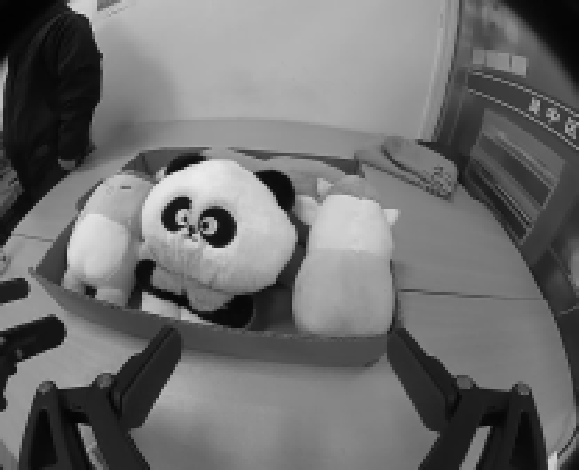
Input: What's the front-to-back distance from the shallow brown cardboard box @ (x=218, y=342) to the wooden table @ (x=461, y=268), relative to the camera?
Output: 17.3 centimeters
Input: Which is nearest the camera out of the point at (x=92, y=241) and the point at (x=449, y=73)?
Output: the point at (x=92, y=241)
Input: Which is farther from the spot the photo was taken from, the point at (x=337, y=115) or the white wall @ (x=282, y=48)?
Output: the point at (x=337, y=115)
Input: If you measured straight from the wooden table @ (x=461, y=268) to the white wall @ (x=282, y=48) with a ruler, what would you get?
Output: 86.9 centimeters
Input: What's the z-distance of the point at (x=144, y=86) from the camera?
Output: 76.1 centimeters
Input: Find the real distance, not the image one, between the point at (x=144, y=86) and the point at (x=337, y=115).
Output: 80.8 centimeters
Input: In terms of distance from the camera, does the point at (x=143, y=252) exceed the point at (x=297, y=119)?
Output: no
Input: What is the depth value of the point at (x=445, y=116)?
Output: 76.9 centimeters
